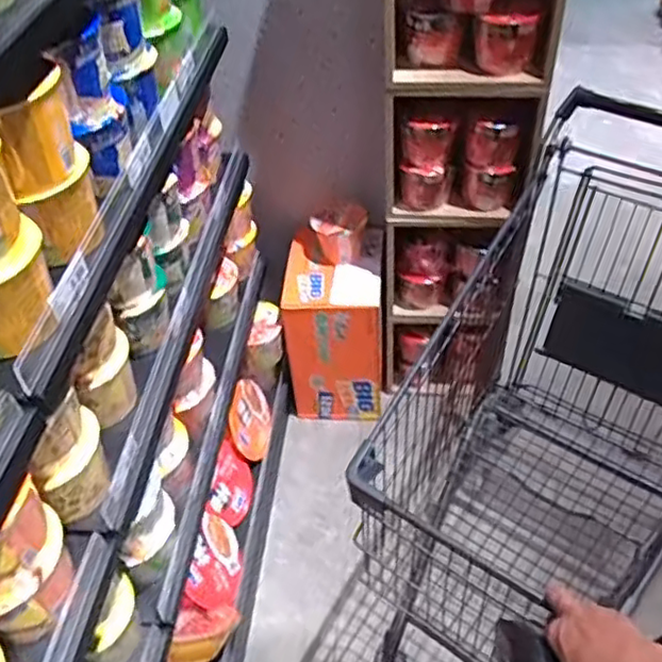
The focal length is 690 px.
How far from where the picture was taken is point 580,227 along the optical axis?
3.877ft

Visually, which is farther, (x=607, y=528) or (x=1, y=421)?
(x=607, y=528)

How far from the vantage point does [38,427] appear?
68.6cm

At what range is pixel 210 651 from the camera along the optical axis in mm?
1224

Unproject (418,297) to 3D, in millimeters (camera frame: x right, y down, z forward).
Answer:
(209, -80, 1644)

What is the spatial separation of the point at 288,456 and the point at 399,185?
2.595 ft

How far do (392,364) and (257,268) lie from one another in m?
0.424

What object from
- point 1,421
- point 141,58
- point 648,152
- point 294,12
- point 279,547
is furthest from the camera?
point 648,152

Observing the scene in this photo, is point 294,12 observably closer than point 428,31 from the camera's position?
No

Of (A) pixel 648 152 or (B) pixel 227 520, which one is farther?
(A) pixel 648 152

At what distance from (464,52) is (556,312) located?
0.502 m

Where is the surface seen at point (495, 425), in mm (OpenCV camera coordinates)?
(321, 184, 1348)

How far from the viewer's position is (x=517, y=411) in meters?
1.357

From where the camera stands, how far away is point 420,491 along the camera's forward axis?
3.766 feet

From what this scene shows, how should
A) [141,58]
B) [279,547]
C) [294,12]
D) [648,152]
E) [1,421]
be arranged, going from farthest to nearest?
[648,152] → [279,547] → [294,12] → [141,58] → [1,421]

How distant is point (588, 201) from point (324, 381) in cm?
79.0

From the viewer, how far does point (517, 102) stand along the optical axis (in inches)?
48.00

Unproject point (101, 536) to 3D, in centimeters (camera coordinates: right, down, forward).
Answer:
(-28.9, 26.0, 86.9)

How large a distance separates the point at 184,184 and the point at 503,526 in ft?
2.540

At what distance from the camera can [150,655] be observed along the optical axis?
3.461 ft

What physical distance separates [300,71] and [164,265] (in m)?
0.586

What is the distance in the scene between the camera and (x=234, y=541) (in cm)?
142.2

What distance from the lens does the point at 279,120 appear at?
1510mm
